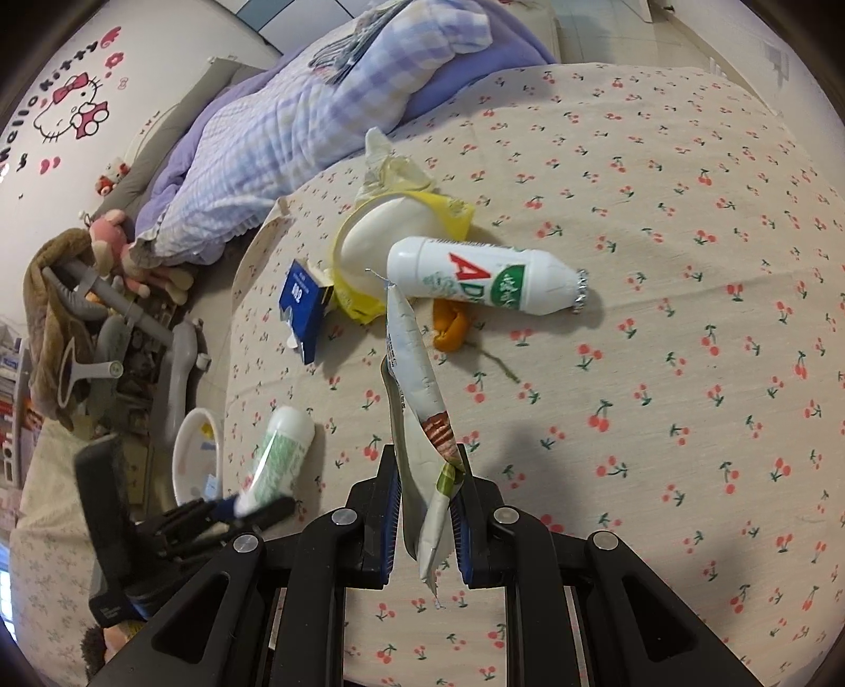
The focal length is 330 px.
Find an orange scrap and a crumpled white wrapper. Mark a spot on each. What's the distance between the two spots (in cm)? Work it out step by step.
Orange scrap: pixel (449, 331), depth: about 19.5 cm
Crumpled white wrapper: pixel (418, 381), depth: about 9.5 cm
Gap in the image plane: about 3.2 cm
Depth gap = 19.5 - 9.5 = 10.0 cm
Distance = sqrt(gap in the image plane^2 + depth gap^2) = sqrt(3.2^2 + 10.0^2) = 10.5 cm
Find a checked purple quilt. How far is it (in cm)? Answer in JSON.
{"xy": [297, 132], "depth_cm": 37.4}
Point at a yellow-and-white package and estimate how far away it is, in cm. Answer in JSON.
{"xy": [380, 237], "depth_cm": 19.3}
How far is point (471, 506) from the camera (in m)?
0.079
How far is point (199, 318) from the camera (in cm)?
123.5
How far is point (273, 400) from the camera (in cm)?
29.3
